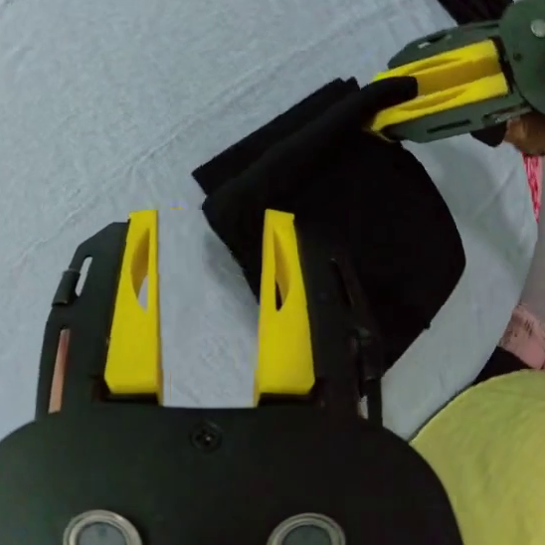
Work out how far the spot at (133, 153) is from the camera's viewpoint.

205 mm.

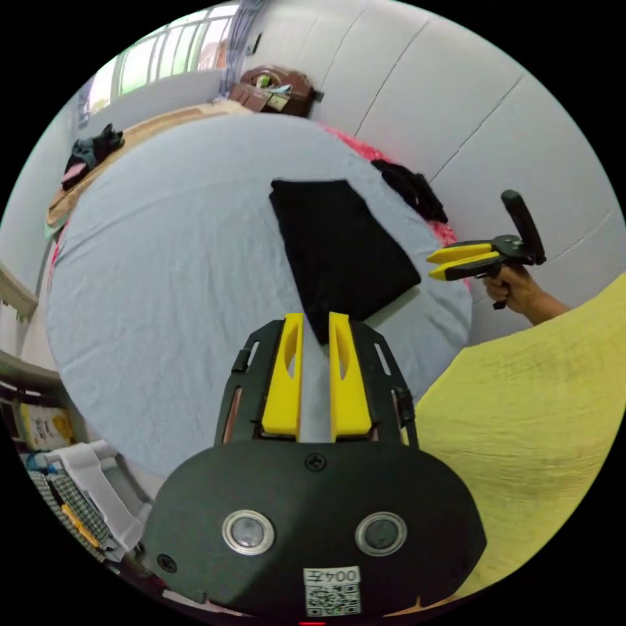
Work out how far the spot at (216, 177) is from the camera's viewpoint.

322 mm.

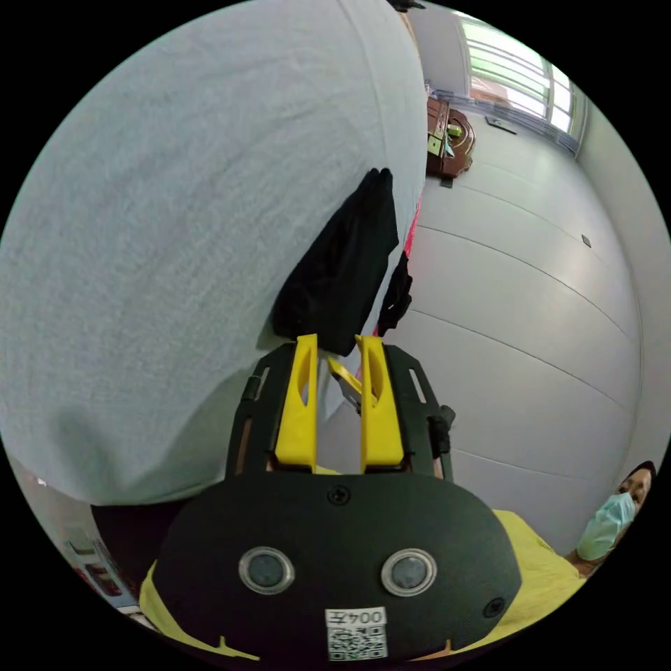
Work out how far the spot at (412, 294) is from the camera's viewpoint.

1018 mm.

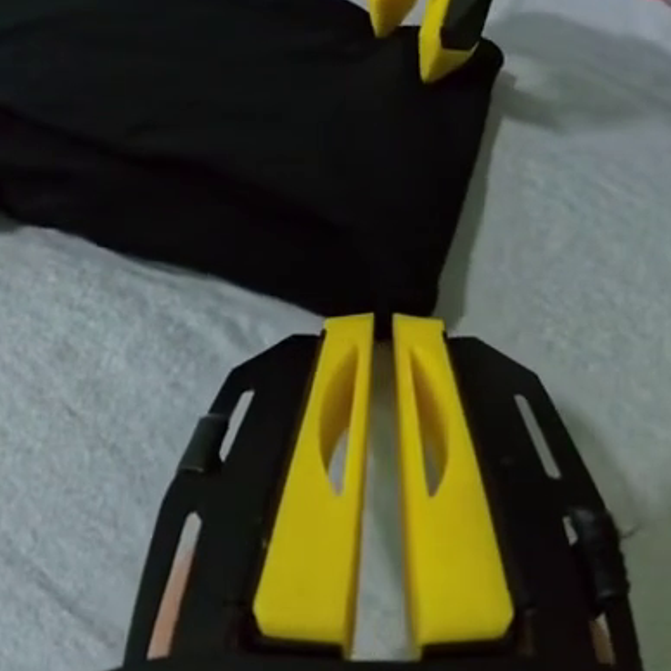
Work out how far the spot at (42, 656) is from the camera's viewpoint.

133 mm.

